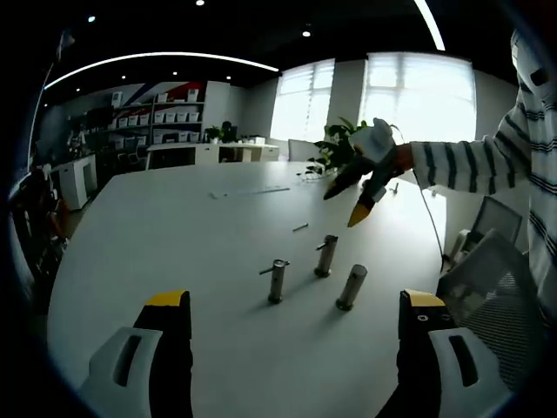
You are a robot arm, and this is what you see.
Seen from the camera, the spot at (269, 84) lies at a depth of 399 cm.
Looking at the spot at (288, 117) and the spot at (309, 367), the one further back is the spot at (288, 117).
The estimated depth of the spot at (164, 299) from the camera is 8 cm.
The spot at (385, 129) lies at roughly 26 cm from the camera.
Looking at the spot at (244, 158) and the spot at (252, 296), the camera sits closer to the spot at (252, 296).
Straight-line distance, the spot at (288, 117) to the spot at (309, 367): 428 cm.
